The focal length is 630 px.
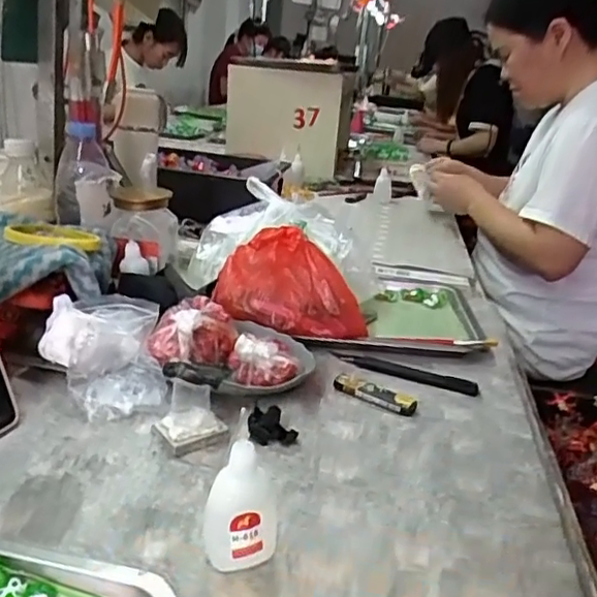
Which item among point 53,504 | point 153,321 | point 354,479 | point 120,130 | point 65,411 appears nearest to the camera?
point 53,504

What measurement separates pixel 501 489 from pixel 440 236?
0.718 metres

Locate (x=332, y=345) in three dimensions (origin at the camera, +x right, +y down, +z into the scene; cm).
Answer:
(3.5, 4.9, 65.4)

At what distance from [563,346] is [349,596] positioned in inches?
34.42

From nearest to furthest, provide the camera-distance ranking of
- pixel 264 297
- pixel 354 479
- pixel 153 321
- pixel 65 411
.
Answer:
1. pixel 354 479
2. pixel 65 411
3. pixel 153 321
4. pixel 264 297

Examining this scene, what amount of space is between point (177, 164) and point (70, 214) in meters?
0.444

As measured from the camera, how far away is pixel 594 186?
974mm

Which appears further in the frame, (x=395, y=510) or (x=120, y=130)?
(x=120, y=130)

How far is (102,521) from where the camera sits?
41.0 centimetres

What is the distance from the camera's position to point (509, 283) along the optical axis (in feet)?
3.712

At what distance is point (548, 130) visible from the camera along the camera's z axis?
42.92 inches

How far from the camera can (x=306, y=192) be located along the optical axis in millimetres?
1389

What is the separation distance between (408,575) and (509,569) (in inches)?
2.53

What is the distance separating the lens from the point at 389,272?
939 millimetres

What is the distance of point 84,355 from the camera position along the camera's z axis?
536 mm

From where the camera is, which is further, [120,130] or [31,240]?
[120,130]

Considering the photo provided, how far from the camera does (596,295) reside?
1078 mm

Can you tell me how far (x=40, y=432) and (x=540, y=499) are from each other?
0.386m

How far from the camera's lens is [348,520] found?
43.0 centimetres

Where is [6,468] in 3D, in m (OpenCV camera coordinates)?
(-0.210, 0.122, 0.451)

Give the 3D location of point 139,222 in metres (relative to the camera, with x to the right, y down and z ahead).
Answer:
(-0.179, -0.086, 0.708)

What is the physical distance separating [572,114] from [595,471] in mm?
558

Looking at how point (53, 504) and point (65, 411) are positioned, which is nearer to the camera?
point (53, 504)
